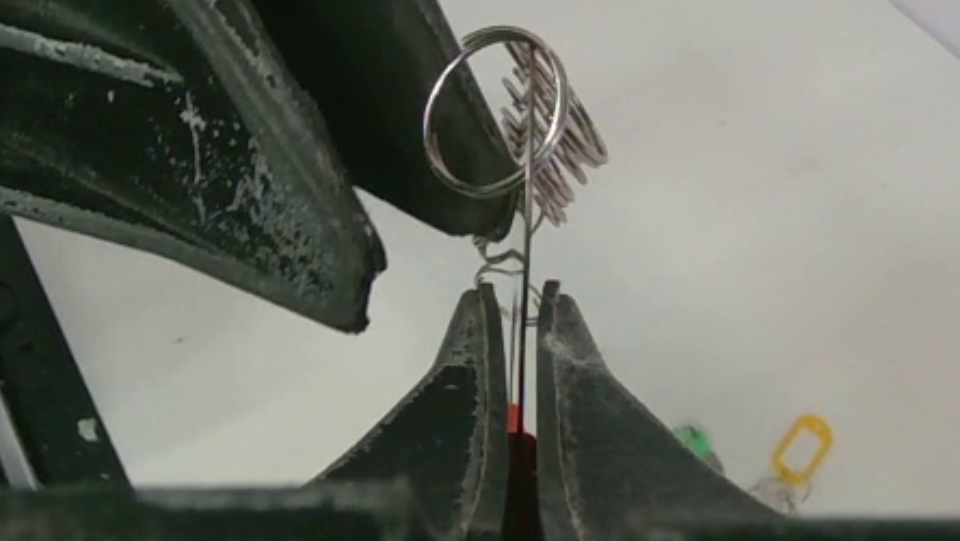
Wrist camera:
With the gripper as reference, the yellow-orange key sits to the right.
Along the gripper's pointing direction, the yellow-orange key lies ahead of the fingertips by 6.1 inches.
